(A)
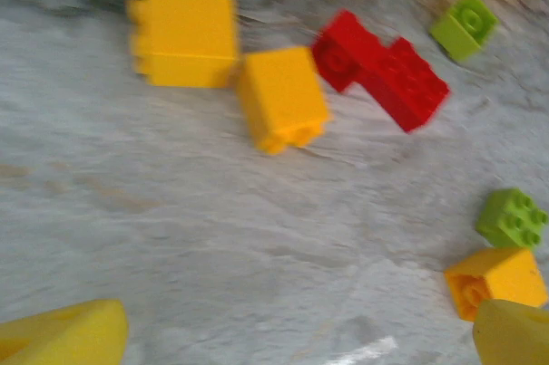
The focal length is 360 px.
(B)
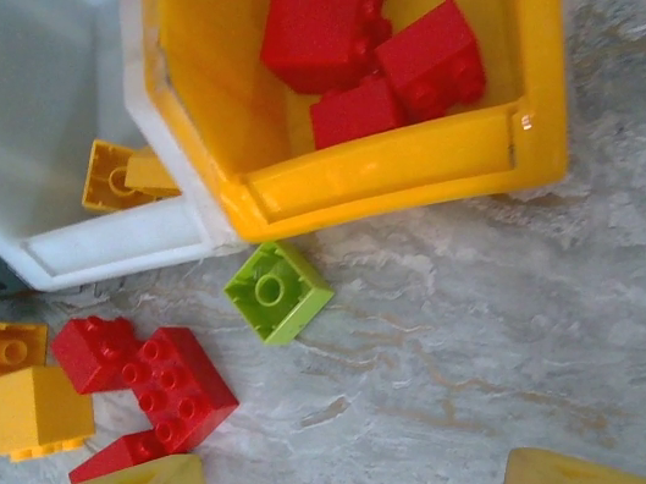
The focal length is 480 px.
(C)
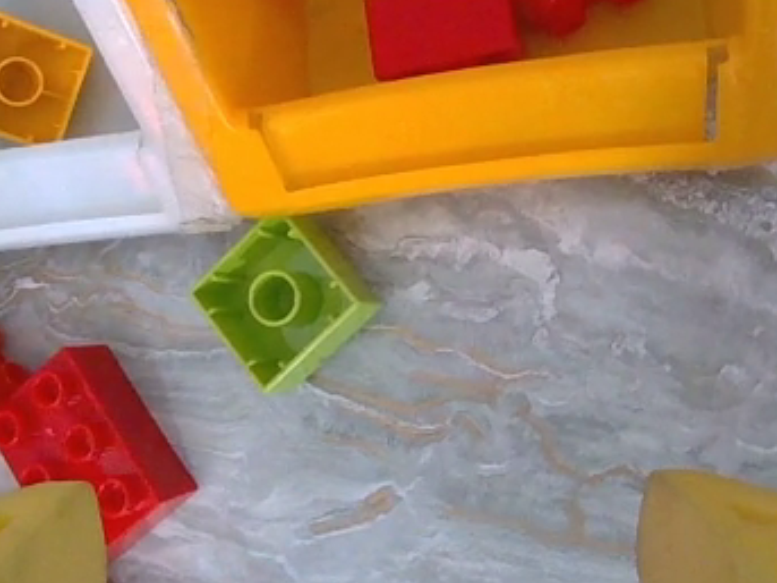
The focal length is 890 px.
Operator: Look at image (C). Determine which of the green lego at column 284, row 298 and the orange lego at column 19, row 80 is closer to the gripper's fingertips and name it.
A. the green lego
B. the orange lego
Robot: A
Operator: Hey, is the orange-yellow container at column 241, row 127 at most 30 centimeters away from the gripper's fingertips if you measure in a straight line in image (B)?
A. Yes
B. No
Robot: A
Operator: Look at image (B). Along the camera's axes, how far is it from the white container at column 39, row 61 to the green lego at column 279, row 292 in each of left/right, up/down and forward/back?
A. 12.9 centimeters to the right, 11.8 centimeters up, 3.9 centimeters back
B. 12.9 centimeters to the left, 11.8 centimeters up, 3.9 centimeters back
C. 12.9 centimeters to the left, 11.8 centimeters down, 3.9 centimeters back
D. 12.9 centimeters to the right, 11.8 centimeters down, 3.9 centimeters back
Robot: D
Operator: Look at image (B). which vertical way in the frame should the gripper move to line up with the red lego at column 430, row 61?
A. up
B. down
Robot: A
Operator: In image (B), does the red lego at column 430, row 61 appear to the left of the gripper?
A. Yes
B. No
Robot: B
